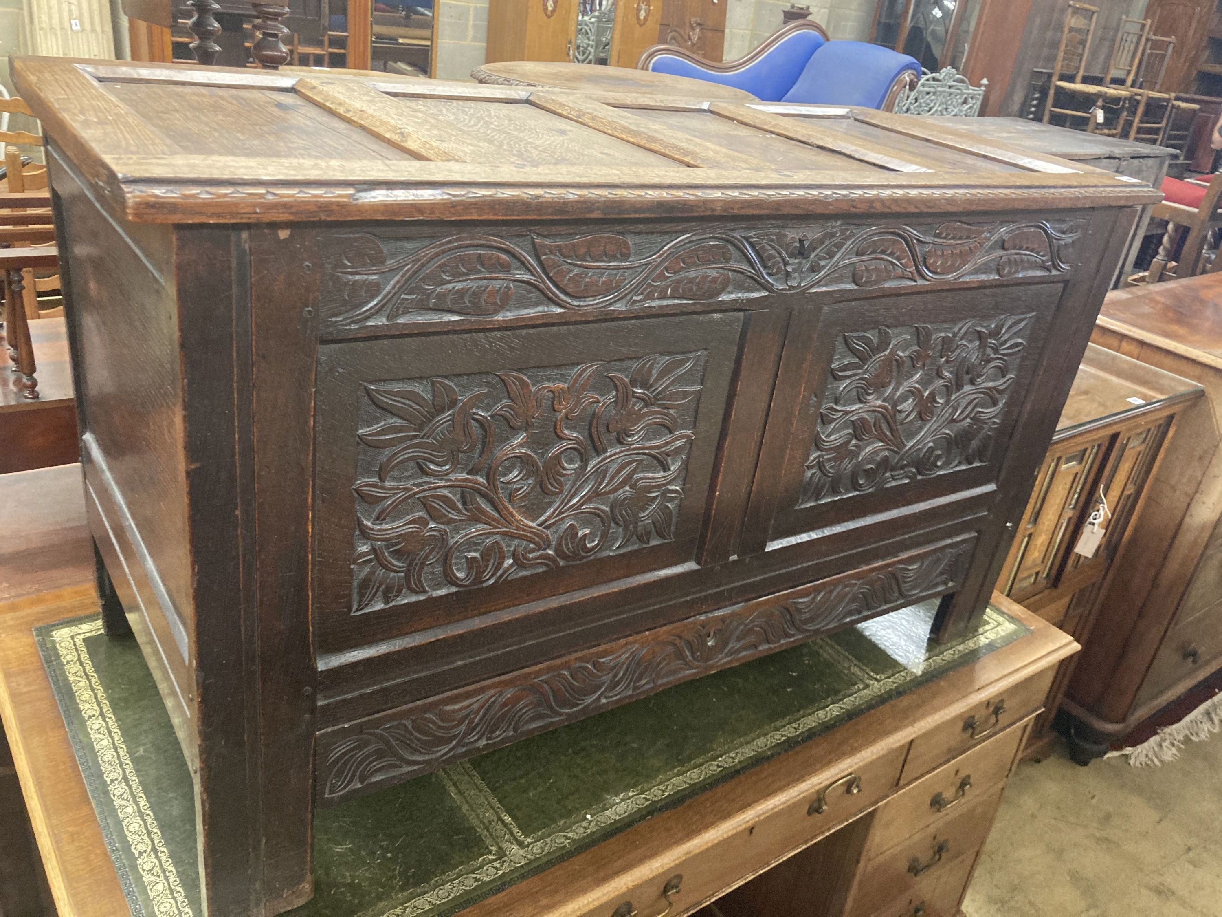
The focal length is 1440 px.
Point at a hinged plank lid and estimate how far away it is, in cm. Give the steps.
Position in the image: (508, 152)
Opposite edges: (47, 126), (1159, 195)
Apparent size = sqrt((1159 - 47)^2 + (195 - 126)^2) = 1114 px
True size ≈ 115.0 cm
Depth = focal length * true size / apparent size = 1440 * 115.0 / 1114 = 148.7 cm
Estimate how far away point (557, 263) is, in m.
1.360
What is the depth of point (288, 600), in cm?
136.8
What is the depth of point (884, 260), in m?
1.599
